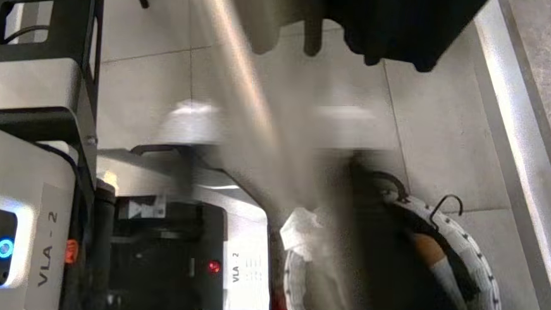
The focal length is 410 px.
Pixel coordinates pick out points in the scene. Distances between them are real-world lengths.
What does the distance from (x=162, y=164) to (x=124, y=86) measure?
0.482 metres

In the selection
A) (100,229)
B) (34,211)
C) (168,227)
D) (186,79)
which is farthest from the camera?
(186,79)

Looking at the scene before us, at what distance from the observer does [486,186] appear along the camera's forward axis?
3.708 feet

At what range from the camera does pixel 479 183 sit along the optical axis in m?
1.136

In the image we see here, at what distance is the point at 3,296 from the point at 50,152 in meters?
0.125

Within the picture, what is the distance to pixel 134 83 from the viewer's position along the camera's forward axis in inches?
52.28

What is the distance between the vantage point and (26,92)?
0.374 m

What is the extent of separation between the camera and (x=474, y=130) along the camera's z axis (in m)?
1.175

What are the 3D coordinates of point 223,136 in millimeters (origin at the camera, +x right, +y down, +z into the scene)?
(-159, -56, 1226)

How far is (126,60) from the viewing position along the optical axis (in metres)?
1.358

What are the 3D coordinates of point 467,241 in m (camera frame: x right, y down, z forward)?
(0.347, 0.158, 0.798)

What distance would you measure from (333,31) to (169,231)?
796 mm

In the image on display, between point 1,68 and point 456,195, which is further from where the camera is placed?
point 456,195

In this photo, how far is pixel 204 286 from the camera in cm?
90.1

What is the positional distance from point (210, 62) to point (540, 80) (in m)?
0.874

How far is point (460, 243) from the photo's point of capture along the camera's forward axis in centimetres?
81.0

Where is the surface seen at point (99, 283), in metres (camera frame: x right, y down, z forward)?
(-0.196, 0.142, 0.444)

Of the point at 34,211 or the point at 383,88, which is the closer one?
the point at 34,211

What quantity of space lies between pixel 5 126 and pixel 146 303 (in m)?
0.665

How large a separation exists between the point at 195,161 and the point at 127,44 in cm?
64.2

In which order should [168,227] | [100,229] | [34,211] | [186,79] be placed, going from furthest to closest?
[186,79] → [168,227] → [100,229] → [34,211]

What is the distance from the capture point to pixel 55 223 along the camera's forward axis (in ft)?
1.126

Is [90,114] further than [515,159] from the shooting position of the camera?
No
